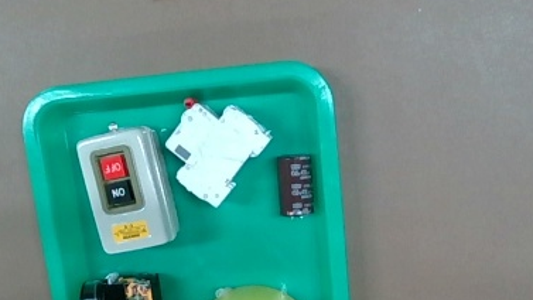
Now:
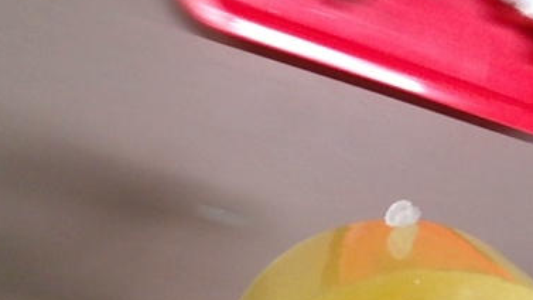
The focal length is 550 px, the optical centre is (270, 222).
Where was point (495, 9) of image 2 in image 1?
out of view
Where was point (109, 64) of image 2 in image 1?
out of view
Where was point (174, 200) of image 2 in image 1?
out of view
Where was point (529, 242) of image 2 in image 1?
out of view
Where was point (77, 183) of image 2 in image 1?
out of view
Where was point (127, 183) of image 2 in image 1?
out of view
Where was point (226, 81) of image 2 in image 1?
out of view
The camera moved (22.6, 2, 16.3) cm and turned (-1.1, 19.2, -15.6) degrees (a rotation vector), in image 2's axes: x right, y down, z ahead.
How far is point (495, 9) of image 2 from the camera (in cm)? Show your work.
Same point in image 1: out of view, so can't triangulate
Depth ≈ 39.6 cm
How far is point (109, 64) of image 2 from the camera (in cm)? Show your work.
Same point in image 1: out of view, so can't triangulate
Depth ≈ 35.3 cm
